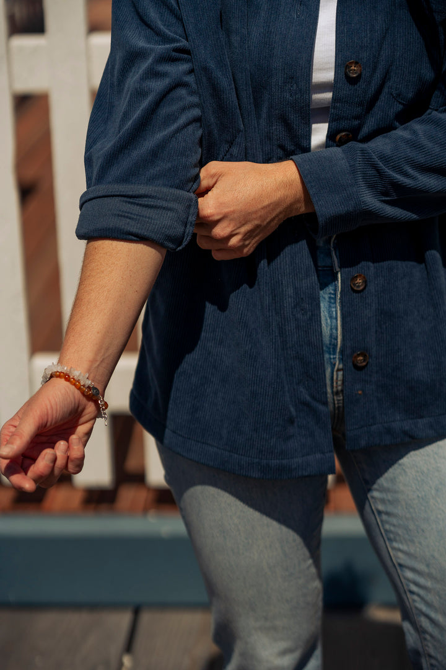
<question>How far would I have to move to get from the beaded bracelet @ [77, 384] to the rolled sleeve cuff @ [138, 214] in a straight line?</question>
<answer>0.22 m</answer>
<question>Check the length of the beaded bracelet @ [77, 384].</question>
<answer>0.09 m</answer>
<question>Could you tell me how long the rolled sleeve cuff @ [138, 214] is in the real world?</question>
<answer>0.14 m</answer>
